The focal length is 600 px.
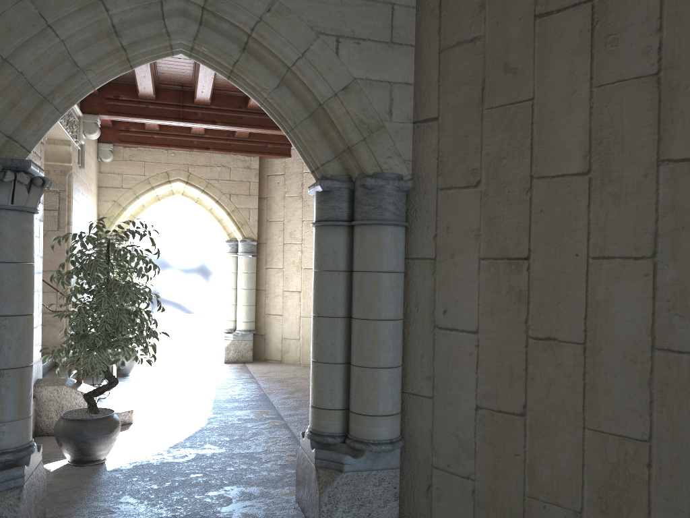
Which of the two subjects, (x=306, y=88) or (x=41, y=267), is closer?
(x=306, y=88)

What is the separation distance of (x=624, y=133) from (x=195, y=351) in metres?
8.27

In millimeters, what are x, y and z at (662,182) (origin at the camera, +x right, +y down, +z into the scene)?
(1156, -380, 2177)

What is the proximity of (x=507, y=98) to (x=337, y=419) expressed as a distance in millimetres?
1714

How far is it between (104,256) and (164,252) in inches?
252

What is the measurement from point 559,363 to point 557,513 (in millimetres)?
616

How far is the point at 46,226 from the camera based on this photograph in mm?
5917

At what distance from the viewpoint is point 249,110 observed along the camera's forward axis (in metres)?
6.85

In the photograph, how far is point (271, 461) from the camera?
4.04 m

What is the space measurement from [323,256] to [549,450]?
4.51 ft

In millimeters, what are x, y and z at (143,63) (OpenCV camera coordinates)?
(-945, -1051, 2805)

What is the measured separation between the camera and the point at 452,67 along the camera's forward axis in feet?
9.33

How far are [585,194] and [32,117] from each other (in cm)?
237

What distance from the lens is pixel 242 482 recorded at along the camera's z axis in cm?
362

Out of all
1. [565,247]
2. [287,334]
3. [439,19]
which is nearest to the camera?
[565,247]

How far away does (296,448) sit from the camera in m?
4.35

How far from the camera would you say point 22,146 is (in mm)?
2641

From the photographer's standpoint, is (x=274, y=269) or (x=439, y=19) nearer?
(x=439, y=19)

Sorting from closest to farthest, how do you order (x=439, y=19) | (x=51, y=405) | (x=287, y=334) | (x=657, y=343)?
(x=657, y=343), (x=439, y=19), (x=51, y=405), (x=287, y=334)

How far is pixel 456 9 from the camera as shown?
283 centimetres

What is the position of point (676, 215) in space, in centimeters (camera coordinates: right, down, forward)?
(119, -26, 214)

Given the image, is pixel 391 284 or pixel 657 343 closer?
pixel 657 343

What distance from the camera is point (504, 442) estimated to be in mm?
2634
